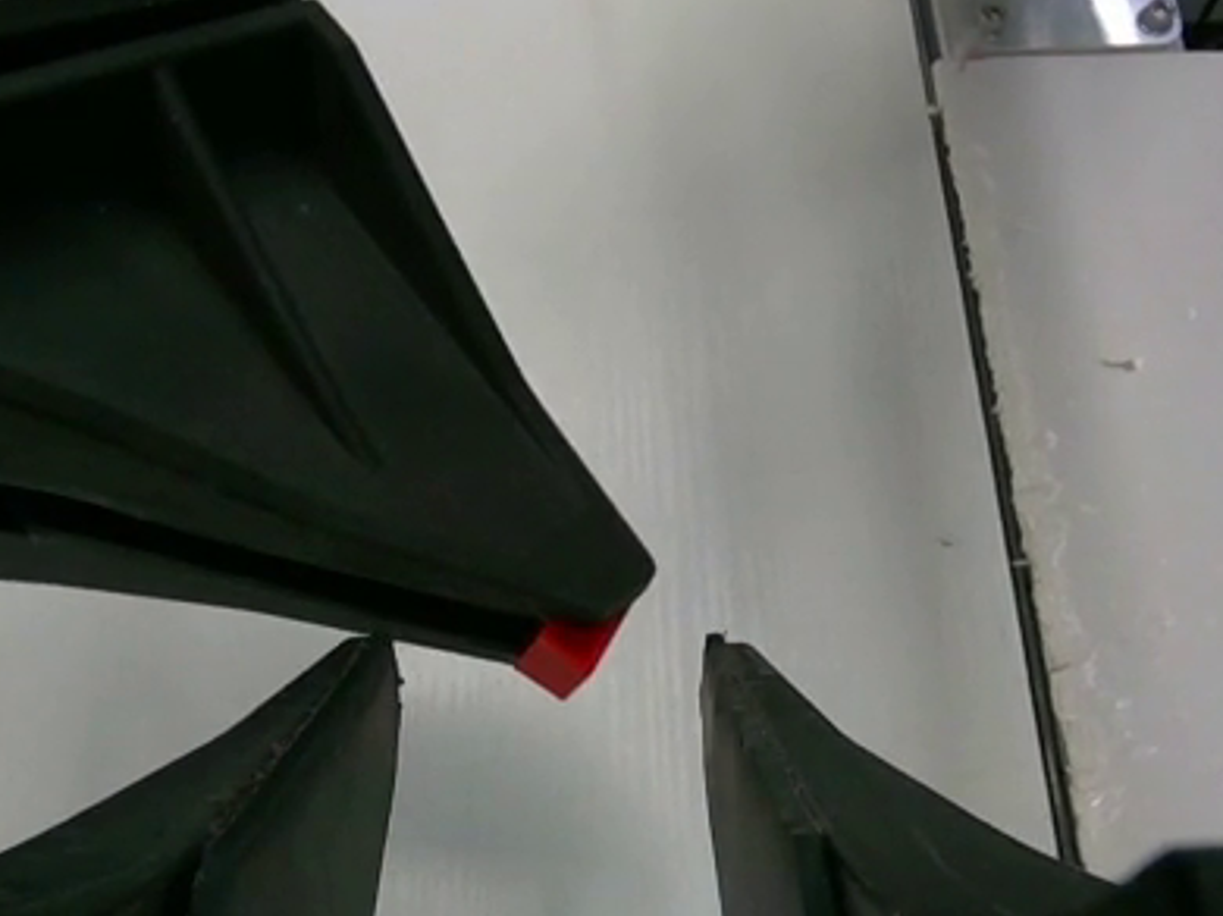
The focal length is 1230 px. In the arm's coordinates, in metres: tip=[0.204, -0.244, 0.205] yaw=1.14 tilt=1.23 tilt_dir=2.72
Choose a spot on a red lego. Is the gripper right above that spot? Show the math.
Red lego: pixel (572, 650)
Where the gripper would land: (545, 675)
Offset right in the image: about 0.003 m
Offset up in the image: about 0.003 m
Image right, in the arm's axes = (cos(yaw), sin(yaw)) = (cos(1.14), sin(1.14)) = (0.418, 0.909)
Image up, in the arm's axes = (-sin(yaw), cos(yaw)) = (-0.909, 0.418)
Move = offset right * image right + offset up * image up = 0.003 * (0.418, 0.909) + 0.003 * (-0.909, 0.418) = (-0.001, 0.004) m
Goal = tip + move = (0.204, -0.244) + (-0.001, 0.004) = (0.203, -0.240) m
Length of the move = sqrt((-0.001)^2 + 0.004^2) = 0.004 m
Lined up (within 0.02 m)? 0.004 < 0.02, so yes
